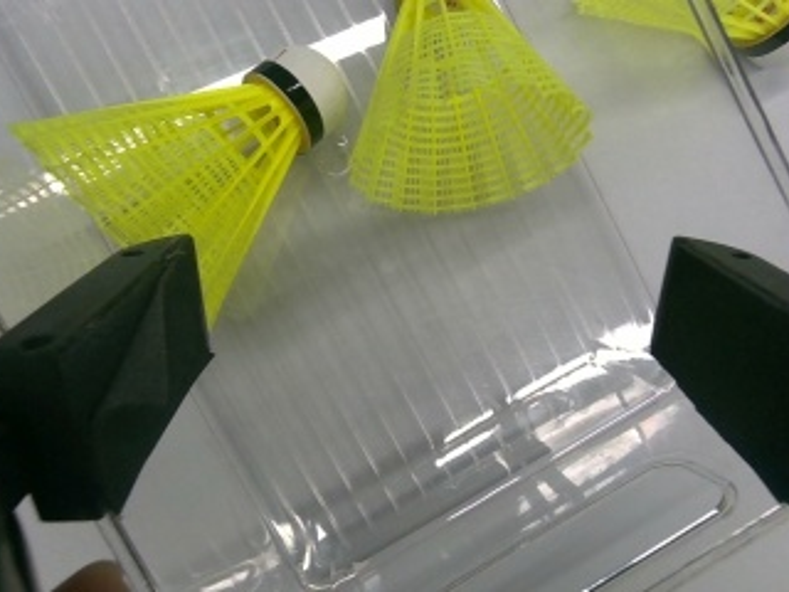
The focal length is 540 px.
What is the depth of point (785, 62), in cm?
18.0
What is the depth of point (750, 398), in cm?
7.7
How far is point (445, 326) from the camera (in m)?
0.180
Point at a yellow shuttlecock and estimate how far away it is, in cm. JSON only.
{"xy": [474, 131], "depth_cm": 16.7}
